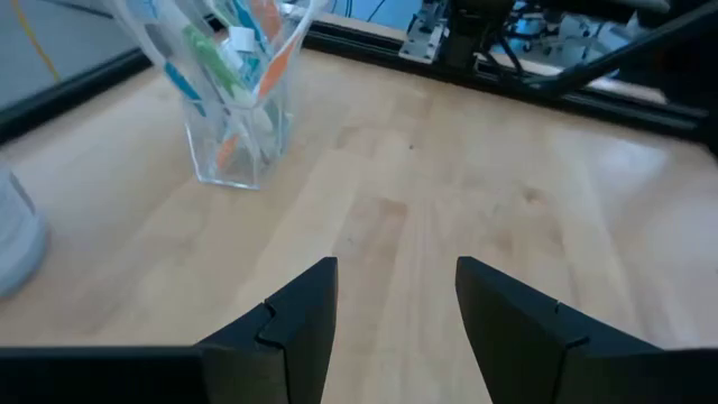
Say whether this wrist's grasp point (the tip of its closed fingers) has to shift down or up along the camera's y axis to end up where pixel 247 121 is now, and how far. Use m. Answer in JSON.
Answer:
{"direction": "up", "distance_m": 0.085}

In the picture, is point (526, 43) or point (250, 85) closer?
point (250, 85)

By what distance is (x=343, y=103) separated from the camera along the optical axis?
44.3 cm

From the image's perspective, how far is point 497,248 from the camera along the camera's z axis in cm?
30.2

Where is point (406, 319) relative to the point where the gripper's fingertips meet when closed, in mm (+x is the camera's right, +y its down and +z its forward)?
(20, 57, 134)

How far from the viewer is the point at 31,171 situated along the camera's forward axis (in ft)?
0.96

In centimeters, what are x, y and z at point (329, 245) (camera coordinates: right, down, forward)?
(-2.5, 3.0, 28.0)

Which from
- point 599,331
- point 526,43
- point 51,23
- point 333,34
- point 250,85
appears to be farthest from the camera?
point 526,43

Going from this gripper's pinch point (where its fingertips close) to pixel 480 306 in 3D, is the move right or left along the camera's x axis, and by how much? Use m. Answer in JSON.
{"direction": "right", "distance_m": 0.019}

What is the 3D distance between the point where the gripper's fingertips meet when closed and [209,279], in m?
0.18

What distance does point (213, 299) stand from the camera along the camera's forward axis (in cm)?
23.5

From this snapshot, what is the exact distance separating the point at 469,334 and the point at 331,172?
26.3 cm

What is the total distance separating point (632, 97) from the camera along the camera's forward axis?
534 mm

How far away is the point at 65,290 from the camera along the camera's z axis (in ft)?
0.74

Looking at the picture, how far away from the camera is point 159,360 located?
0.04 m

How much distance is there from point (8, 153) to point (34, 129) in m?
0.04

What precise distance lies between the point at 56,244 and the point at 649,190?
1.801ft

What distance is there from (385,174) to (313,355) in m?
0.29

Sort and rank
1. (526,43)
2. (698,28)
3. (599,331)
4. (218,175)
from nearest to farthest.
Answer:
(599,331), (218,175), (698,28), (526,43)

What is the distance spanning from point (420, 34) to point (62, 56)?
244.5cm

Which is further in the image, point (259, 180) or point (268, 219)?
point (259, 180)

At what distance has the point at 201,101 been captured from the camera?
0.859 feet

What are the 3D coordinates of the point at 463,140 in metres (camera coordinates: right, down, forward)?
(0.117, -0.074, 0.418)

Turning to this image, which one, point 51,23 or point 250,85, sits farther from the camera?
point 51,23

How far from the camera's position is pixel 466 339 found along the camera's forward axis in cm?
23.8

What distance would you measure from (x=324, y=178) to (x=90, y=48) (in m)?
2.65

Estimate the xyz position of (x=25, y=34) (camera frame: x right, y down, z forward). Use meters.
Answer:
(-2.070, -1.053, 2.218)
